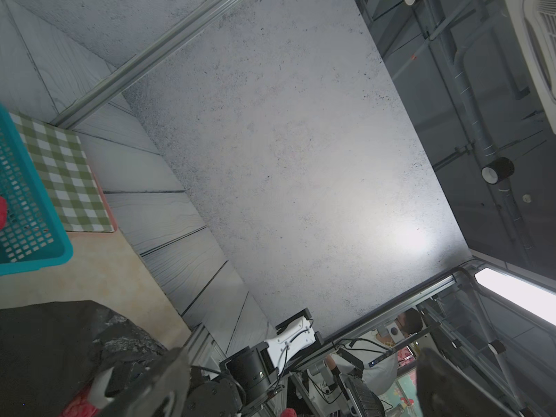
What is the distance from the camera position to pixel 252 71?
2.367 feet

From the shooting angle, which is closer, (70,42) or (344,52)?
(70,42)

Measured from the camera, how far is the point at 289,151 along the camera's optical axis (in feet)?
2.450

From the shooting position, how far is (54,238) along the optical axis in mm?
453

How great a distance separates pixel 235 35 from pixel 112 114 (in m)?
0.430

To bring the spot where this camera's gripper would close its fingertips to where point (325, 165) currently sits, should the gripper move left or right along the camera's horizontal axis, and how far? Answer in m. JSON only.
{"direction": "right", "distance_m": 0.150}

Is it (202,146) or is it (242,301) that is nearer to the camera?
(202,146)

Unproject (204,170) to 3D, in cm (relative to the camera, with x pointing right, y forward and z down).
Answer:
(-23.1, 77.0, -11.0)

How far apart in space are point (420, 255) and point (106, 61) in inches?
42.25

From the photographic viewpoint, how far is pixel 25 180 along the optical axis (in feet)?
1.520

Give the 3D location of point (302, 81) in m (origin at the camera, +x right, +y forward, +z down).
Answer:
(0.079, 0.717, -0.359)

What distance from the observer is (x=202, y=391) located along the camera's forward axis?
0.298 meters

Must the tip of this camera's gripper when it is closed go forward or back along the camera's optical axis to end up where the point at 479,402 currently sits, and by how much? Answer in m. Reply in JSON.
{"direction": "back", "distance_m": 0.033}

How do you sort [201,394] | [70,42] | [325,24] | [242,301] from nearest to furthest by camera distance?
[201,394] < [70,42] < [325,24] < [242,301]

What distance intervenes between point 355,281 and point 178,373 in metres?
0.782

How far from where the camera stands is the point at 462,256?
736 mm

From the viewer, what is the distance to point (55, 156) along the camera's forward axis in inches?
26.07

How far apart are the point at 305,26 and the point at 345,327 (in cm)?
92.0

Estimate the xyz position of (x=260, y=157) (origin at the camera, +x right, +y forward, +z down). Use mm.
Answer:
(-52, 756, -148)

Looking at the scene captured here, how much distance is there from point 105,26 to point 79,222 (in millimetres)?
445

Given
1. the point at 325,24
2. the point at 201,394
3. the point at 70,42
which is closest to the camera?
the point at 201,394

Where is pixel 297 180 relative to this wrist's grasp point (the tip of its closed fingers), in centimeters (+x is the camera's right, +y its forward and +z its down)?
(6.2, 66.4, -13.7)

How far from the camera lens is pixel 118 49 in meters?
0.661

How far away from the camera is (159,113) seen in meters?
0.749

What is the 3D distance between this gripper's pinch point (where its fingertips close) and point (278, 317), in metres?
0.799

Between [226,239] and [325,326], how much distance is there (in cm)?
45.8
